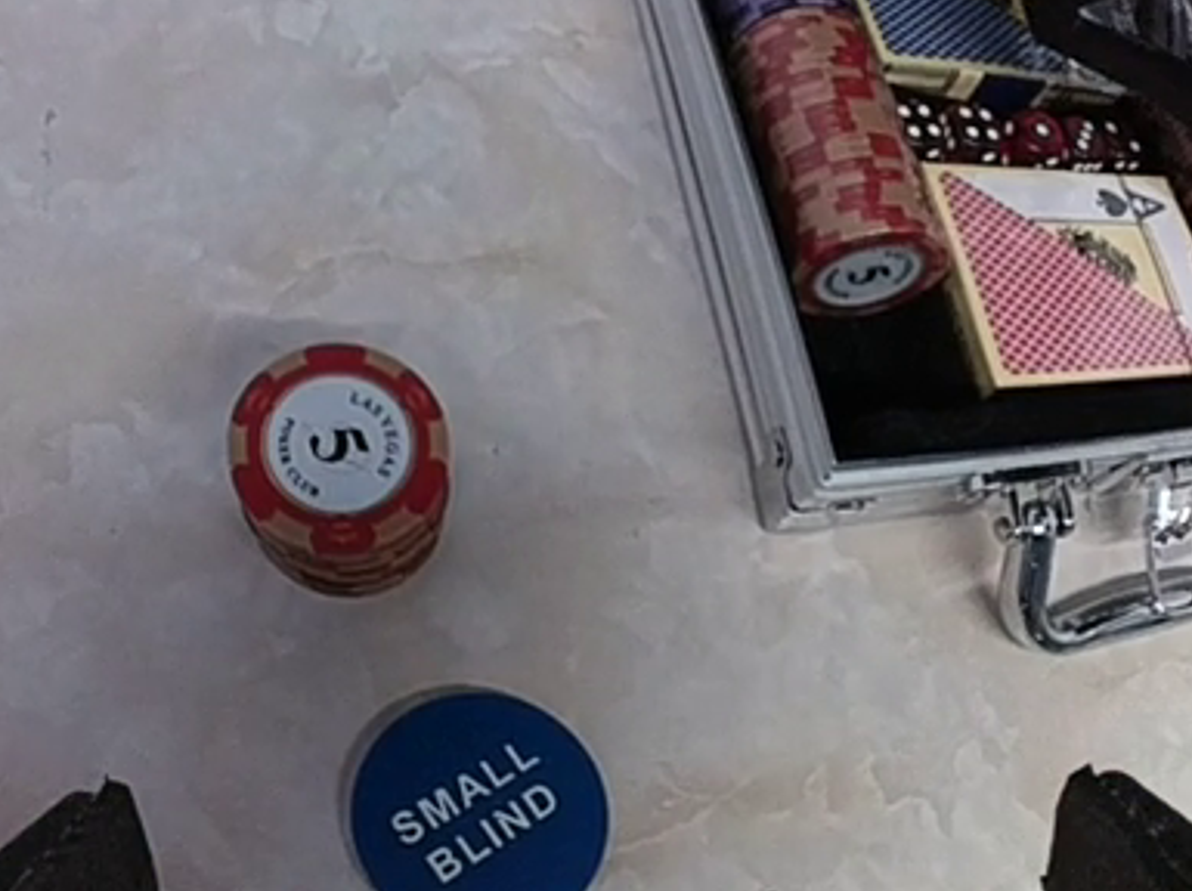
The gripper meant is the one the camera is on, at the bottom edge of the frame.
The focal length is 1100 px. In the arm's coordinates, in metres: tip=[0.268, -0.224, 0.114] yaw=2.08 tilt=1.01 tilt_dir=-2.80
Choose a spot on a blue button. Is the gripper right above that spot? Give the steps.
Blue button: pixel (478, 796)
Where the gripper would land: (445, 880)
Offset right in the picture: about 0.006 m
Offset up in the picture: about 0.016 m
Picture right, in the arm's axes = (cos(yaw), sin(yaw)) = (cos(2.08), sin(2.08)) = (-0.487, 0.873)
Picture up, in the arm's axes = (-sin(yaw), cos(yaw)) = (-0.873, -0.487)
Move = offset right * picture right + offset up * picture up = 0.006 * (-0.487, 0.873) + 0.016 * (-0.873, -0.487) = (-0.017, -0.003) m
Target = tip + move = (0.268, -0.224) + (-0.017, -0.003) = (0.251, -0.227) m
Distance to move = sqrt((-0.017)^2 + (-0.003)^2) = 0.017 m
Lined up (within 0.02 m)? 0.017 < 0.02, so yes
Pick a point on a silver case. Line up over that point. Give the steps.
Silver case: pixel (803, 487)
Where the gripper would land: (445, 880)
Offset right in the picture: about 0.067 m
Offset up in the picture: about 0.076 m
Picture right, in the arm's axes = (cos(yaw), sin(yaw)) = (cos(2.08), sin(2.08)) = (-0.487, 0.873)
Picture up, in the arm's axes = (-sin(yaw), cos(yaw)) = (-0.873, -0.487)
Move = offset right * picture right + offset up * picture up = 0.067 * (-0.487, 0.873) + 0.076 * (-0.873, -0.487) = (-0.099, 0.021) m
Target = tip + move = (0.268, -0.224) + (-0.099, 0.021) = (0.169, -0.203) m
Distance to move = sqrt((-0.099)^2 + 0.021^2) = 0.101 m
Already lined up (within 0.02 m)? 0.101 >= 0.02, so no
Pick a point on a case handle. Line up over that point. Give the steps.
Case handle: pixel (1181, 586)
Where the gripper would land: (445, 880)
Offset right in the picture: about 0.176 m
Offset up in the picture: about 0.057 m
Picture right, in the arm's axes = (cos(yaw), sin(yaw)) = (cos(2.08), sin(2.08)) = (-0.487, 0.873)
Picture up, in the arm's axes = (-sin(yaw), cos(yaw)) = (-0.873, -0.487)
Move = offset right * picture right + offset up * picture up = 0.176 * (-0.487, 0.873) + 0.057 * (-0.873, -0.487) = (-0.135, 0.126) m
Target = tip + move = (0.268, -0.224) + (-0.135, 0.126) = (0.133, -0.098) m
Distance to move = sqrt((-0.135)^2 + 0.126^2) = 0.185 m
Already lined up (within 0.02 m)? 0.185 >= 0.02, so no
